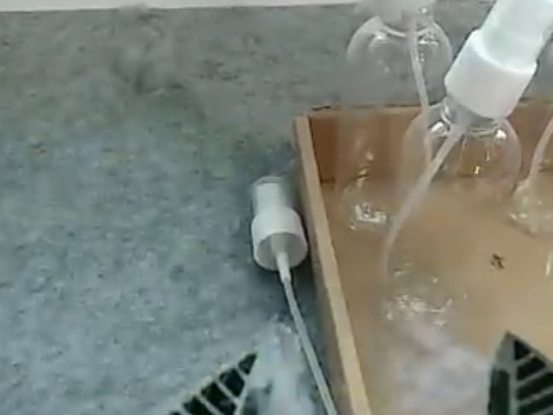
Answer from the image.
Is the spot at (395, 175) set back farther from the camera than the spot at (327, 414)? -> Yes.
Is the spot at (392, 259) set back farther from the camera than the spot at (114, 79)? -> No.
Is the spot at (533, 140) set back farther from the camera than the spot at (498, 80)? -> Yes.
